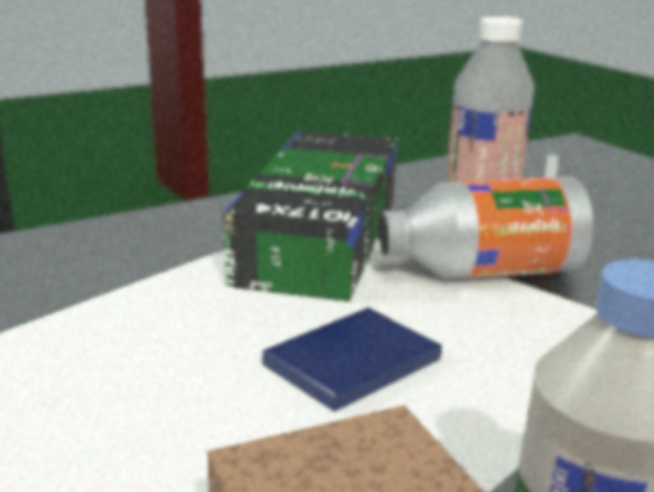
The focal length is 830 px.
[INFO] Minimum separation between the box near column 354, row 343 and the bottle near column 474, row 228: 2.2 inches
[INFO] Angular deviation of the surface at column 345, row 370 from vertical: 90 degrees
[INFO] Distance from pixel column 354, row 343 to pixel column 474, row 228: 5.0 inches
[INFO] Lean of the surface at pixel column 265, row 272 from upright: 0 degrees
